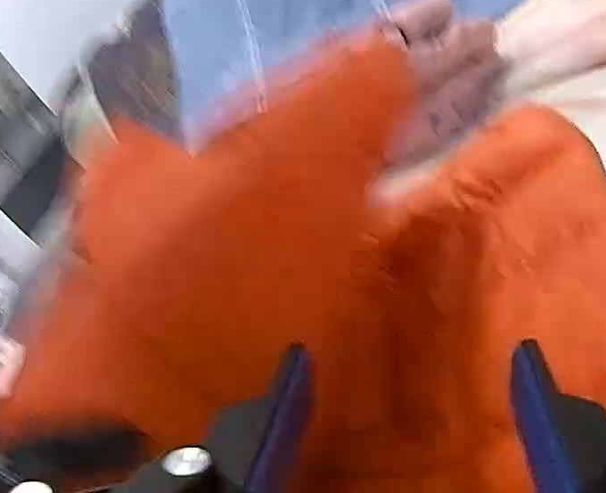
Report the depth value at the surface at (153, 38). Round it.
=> 130 cm
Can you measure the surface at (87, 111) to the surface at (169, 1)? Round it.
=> 48 cm
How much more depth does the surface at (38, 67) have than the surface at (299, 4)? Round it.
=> 66 cm
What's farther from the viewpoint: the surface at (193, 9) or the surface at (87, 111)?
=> the surface at (87, 111)
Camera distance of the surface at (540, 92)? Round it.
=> 47 cm
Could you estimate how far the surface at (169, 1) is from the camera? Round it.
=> 124 cm
